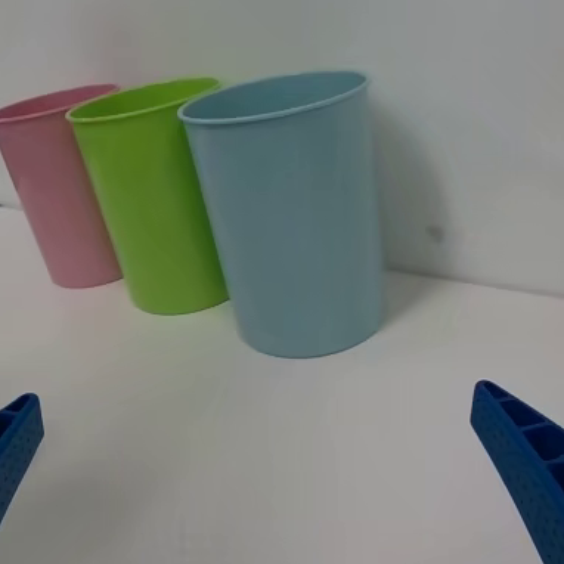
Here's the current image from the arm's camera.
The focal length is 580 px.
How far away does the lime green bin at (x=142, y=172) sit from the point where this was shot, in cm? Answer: 55.5
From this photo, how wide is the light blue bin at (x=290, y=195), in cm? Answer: 14.3
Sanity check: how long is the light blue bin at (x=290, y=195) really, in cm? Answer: 26.3
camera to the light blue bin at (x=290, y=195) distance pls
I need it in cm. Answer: 44.8
